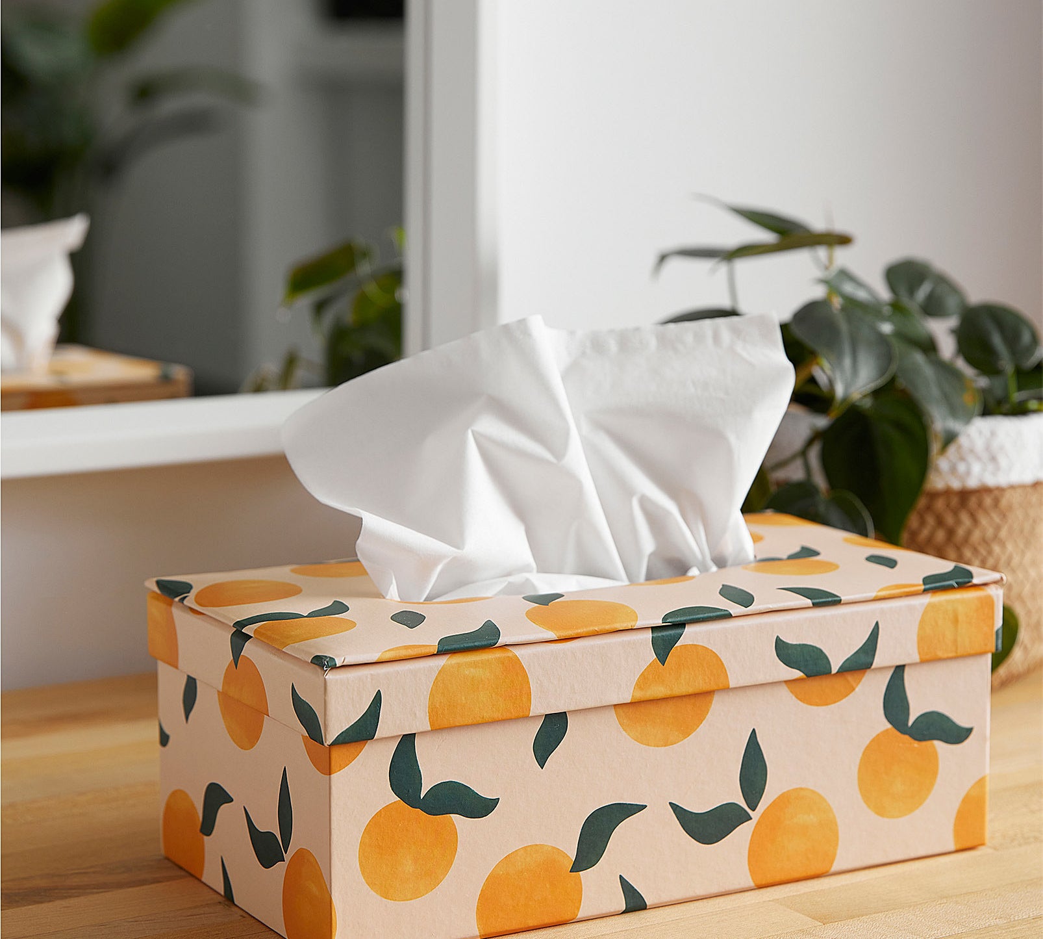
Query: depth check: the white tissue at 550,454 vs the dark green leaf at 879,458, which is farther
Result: the dark green leaf
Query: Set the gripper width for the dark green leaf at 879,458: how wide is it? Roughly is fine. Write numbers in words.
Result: four centimetres
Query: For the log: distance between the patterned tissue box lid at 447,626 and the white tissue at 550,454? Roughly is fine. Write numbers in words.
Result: eight centimetres
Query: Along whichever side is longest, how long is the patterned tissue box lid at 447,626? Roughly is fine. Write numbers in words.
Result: twenty-six centimetres
